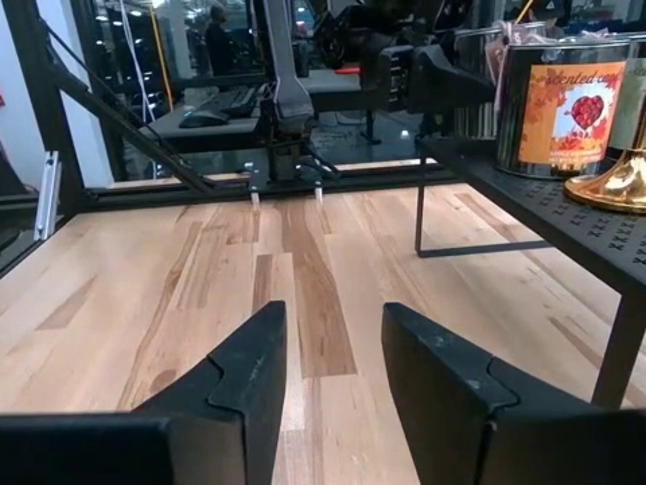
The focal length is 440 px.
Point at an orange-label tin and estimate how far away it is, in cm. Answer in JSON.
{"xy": [571, 101], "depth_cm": 30.3}
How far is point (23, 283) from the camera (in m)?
0.538
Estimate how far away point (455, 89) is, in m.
0.381
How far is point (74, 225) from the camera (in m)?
0.731
